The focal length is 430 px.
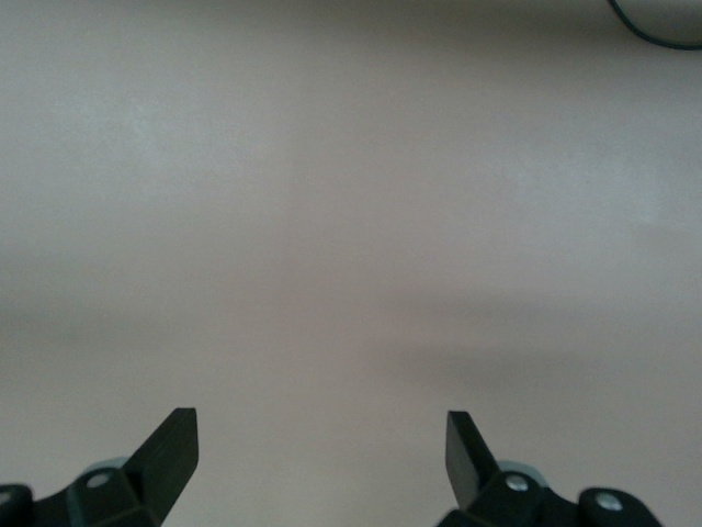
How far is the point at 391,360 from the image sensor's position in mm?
580

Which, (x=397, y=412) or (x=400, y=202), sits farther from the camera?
(x=397, y=412)

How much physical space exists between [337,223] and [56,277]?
37.0 centimetres

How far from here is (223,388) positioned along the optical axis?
575 millimetres

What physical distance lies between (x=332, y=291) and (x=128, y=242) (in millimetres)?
270

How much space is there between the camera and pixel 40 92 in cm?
51.2

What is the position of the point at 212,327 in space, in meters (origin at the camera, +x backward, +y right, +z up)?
(-0.563, -0.188, -0.083)

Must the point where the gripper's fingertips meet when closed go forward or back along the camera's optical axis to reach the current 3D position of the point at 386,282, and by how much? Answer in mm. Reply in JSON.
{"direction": "forward", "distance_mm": 400}

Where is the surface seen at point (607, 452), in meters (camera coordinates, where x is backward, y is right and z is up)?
(-0.613, 0.369, -0.274)

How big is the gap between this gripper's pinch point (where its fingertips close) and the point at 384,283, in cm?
40.5

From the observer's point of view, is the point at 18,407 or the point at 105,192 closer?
the point at 105,192

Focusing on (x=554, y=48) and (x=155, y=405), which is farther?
(x=155, y=405)

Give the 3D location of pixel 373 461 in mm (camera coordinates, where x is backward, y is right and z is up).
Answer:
(-600, 28, -279)

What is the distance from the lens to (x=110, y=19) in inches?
19.80

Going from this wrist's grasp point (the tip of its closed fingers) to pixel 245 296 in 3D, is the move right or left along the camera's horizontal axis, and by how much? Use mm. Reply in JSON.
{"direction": "left", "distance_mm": 132}

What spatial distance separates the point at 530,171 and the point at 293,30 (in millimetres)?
347

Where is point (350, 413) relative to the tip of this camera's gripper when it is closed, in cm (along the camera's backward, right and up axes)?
(-42.4, 0.6, -14.6)

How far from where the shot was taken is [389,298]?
56.7 cm

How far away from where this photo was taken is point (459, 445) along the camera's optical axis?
0.426 ft

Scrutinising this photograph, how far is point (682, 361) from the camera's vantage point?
1.961 feet

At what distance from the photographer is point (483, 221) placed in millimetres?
557

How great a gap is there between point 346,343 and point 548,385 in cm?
29.4

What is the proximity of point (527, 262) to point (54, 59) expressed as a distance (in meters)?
0.645

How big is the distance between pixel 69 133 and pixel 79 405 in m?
0.358

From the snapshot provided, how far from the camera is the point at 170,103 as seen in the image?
520 millimetres
